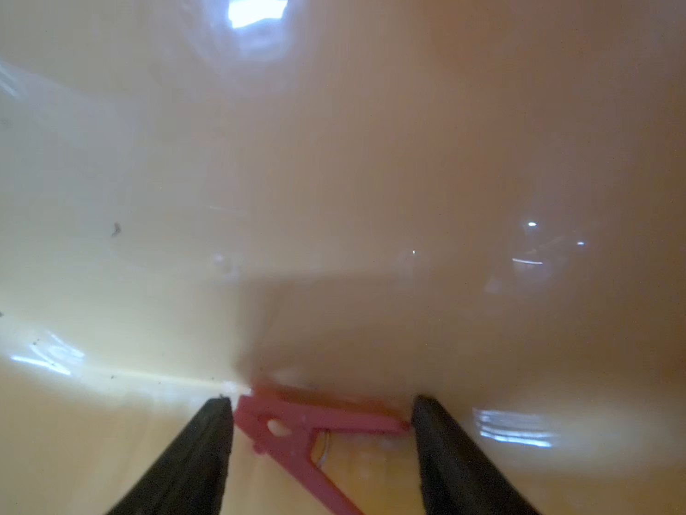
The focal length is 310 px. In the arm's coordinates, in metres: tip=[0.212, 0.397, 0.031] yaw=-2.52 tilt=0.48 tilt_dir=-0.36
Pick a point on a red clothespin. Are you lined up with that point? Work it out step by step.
Red clothespin: at (307, 419)
Going straight down, the gripper lands at: (327, 408)
Gap right in the image: about -0.007 m
Gap up in the image: about -0.004 m
Image right, in the arm's axes = (cos(yaw), sin(yaw)) = (cos(-2.52), sin(-2.52)) = (-0.813, -0.582)
Image up, in the arm's axes = (-sin(yaw), cos(yaw)) = (0.582, -0.813)
Move = gap right * image right + gap up * image up = -0.007 * (-0.813, -0.582) + (-0.004) * (0.582, -0.813) = (0.003, 0.007) m
New position = tip + move = (0.212, 0.397) + (0.003, 0.007) = (0.215, 0.404) m
Distance to move = sqrt(0.003^2 + 0.007^2) = 0.008 m
Lined up (within 0.02 m)? 0.008 < 0.02, so yes
